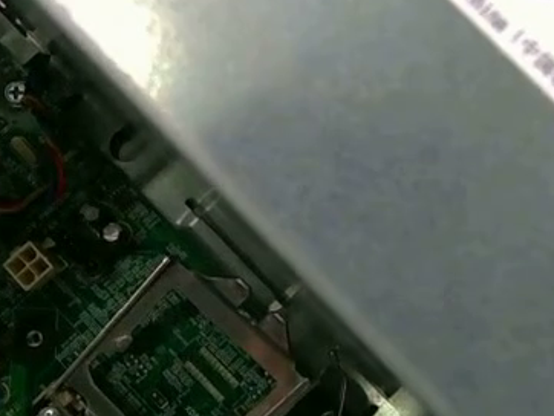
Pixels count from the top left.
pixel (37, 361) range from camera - 6.7in
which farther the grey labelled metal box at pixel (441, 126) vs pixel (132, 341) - pixel (132, 341)
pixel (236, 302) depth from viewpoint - 6.9in
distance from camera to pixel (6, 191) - 6.9in
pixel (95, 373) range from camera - 6.8in
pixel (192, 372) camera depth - 6.9in
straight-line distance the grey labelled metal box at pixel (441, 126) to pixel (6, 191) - 6.4in
